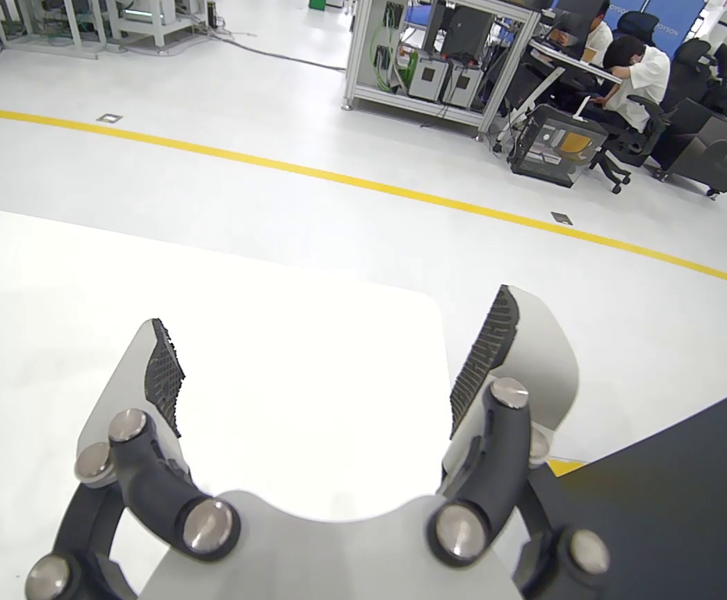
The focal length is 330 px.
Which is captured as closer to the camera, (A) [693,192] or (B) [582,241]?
(B) [582,241]

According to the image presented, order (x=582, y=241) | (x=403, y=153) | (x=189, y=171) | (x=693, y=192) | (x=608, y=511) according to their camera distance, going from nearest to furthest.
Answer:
(x=608, y=511) < (x=189, y=171) < (x=582, y=241) < (x=403, y=153) < (x=693, y=192)

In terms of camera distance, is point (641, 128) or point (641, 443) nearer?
point (641, 443)

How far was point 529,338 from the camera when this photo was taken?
9.6 centimetres

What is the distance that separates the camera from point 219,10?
4196 mm

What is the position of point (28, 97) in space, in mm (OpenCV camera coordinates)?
(-2283, -1391, 1995)

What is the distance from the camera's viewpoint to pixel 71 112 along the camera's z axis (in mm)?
1930

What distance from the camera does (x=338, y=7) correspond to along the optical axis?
5784 millimetres

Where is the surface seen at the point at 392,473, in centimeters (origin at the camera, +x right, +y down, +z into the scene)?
(2.4, 15.6, 29.4)

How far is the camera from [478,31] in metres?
2.767

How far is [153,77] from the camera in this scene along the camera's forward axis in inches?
97.72

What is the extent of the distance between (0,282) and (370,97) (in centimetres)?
277.6

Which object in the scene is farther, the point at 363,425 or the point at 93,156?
the point at 93,156

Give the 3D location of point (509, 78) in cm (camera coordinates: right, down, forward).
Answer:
(106.6, -162.8, 245.5)

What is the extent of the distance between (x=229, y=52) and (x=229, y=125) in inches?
67.27

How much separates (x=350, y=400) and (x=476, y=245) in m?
1.578

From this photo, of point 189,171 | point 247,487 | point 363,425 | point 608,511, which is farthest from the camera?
point 189,171

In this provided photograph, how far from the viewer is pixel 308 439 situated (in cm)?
29.9

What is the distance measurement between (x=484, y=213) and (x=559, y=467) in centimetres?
139.2

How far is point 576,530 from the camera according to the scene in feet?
0.237

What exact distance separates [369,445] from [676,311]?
217.7 cm

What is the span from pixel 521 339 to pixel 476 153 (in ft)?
9.318

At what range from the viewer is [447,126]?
2.864 metres
